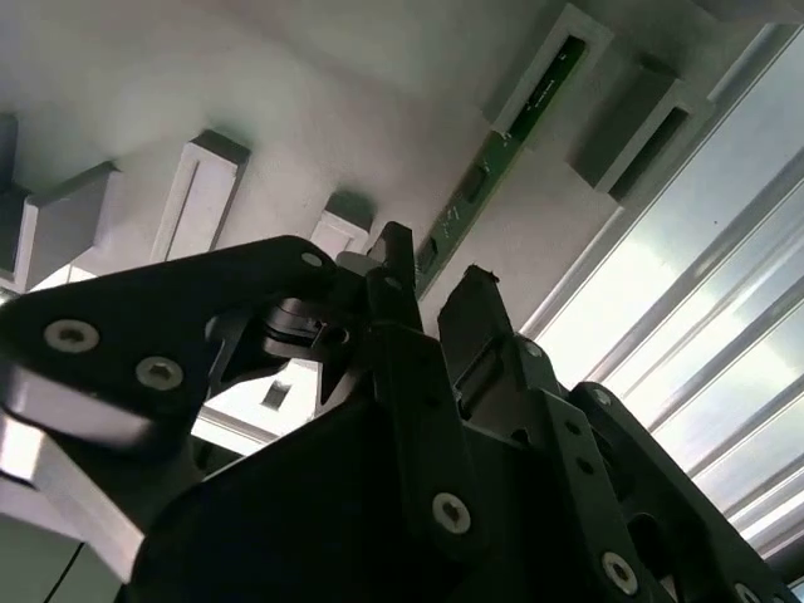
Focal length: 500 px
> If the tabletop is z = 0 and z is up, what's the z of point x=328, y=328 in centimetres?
Roughly 8 cm.
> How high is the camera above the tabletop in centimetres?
Roughly 17 cm.
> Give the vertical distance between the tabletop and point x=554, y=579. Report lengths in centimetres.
Roughly 13 cm.
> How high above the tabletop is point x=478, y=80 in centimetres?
Roughly 0 cm.
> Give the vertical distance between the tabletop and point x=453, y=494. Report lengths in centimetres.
Roughly 12 cm.
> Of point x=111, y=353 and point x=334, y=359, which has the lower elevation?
Point x=334, y=359.
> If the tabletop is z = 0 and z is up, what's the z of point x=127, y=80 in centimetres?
Roughly 0 cm.
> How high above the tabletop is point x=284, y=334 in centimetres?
Roughly 8 cm.
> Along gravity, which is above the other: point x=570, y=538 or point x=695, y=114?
Point x=570, y=538.
